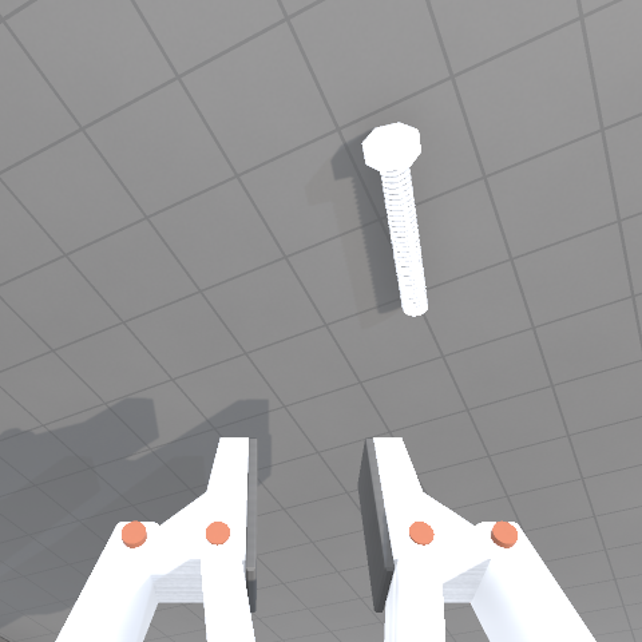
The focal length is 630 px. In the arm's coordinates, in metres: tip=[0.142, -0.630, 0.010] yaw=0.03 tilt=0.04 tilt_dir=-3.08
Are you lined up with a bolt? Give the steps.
Bolt: at (393, 166)
Spot straight below the gripper: (307, 353)
Gap right in the image ≈ 0.014 m
Gap up in the image ≈ 0.059 m
Image right, in the arm's axes = (cos(yaw), sin(yaw)) = (cos(0.03), sin(0.03)) = (1.000, 0.030)
Image up, in the arm's axes = (-sin(yaw), cos(yaw)) = (-0.030, 1.000)
Move = gap right · image right + gap up · image up = 0.014 · (1.000, 0.030) + 0.059 · (-0.030, 1.000) = (0.012, 0.059) m
Goal = tip + move = (0.142, -0.630) + (0.012, 0.059) = (0.154, -0.571) m
Length of the move = √(0.012² + 0.059²) = 0.060 m
Lined up (within 0.02 m)? 0.060 ≥ 0.02, so no
